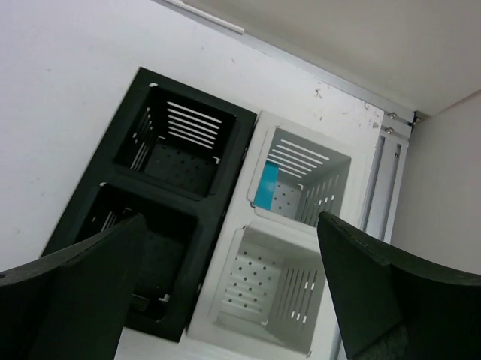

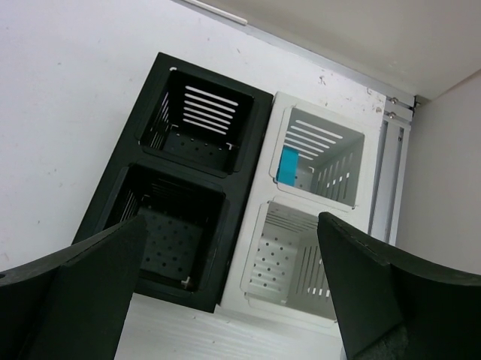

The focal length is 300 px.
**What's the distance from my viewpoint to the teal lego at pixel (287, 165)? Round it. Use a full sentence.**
The camera sees the teal lego at pixel (287, 165) at a depth of 33 centimeters.

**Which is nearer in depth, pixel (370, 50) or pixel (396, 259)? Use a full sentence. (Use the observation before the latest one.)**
Comparing pixel (370, 50) with pixel (396, 259), the nearer to the camera is pixel (396, 259).

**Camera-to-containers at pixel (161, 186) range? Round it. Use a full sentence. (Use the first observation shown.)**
The containers at pixel (161, 186) are at a depth of 22 centimeters.

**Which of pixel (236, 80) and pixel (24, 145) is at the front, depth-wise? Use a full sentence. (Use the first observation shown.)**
Weighing pixel (236, 80) against pixel (24, 145) for camera distance, the nearer is pixel (24, 145).

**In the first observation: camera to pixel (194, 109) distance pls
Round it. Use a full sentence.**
From the look of it, pixel (194, 109) is 26 centimeters from the camera.

